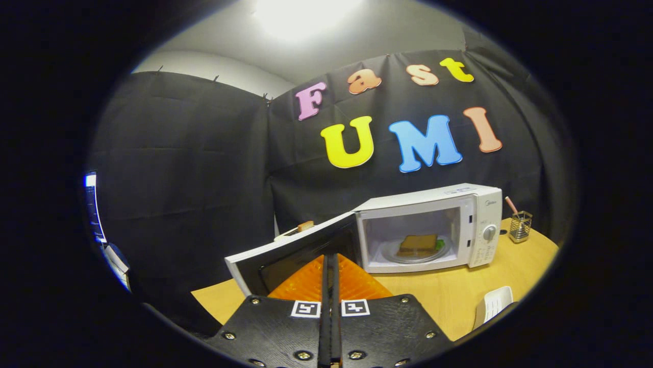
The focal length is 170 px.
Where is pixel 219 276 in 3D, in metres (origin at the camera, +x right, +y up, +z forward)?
(-0.650, -0.568, 0.682)

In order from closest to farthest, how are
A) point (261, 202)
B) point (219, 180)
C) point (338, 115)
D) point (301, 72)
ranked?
point (219, 180) → point (338, 115) → point (261, 202) → point (301, 72)

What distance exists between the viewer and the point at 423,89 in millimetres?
673

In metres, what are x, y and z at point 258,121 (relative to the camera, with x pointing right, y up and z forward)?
(-0.568, 0.624, 1.124)

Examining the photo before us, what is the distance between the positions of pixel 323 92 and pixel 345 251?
3.762 feet

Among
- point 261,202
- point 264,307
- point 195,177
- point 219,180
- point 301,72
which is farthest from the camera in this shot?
point 301,72

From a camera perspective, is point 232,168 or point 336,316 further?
point 232,168

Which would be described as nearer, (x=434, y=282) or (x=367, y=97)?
(x=434, y=282)

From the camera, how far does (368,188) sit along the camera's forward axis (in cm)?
86.9

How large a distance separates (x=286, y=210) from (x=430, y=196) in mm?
932

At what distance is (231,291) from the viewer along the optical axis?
0.389 metres

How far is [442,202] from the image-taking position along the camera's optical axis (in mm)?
336

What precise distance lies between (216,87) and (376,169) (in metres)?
1.328

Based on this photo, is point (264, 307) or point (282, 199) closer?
point (264, 307)

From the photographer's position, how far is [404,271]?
41.1cm

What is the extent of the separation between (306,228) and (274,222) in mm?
582

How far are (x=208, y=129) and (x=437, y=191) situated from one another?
124.1cm

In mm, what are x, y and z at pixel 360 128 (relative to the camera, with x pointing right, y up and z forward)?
(167, 400, 871)

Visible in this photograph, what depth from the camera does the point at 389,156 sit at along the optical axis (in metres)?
0.804

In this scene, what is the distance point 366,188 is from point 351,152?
0.248m

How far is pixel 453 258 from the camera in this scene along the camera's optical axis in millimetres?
337

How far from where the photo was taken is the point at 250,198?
100.3cm

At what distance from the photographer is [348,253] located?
1.228ft
